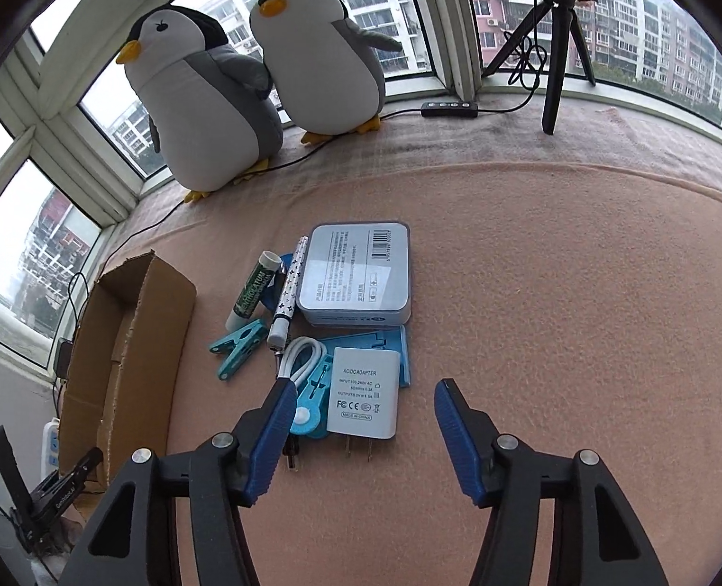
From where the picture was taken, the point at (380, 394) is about 14 cm away.
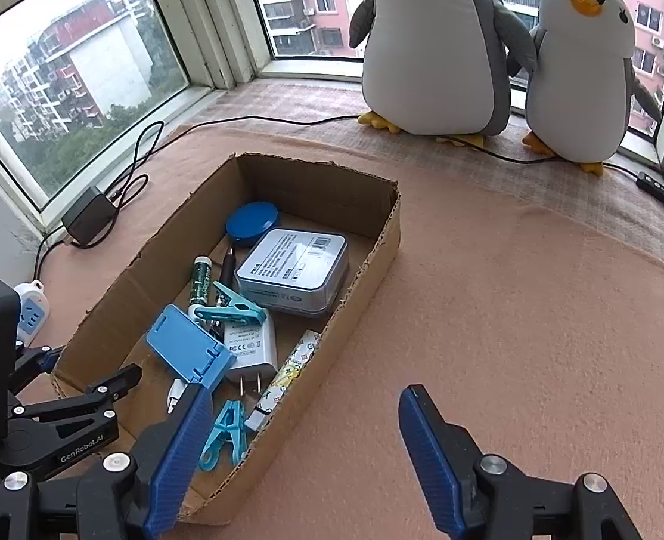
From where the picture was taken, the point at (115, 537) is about 5 cm away.
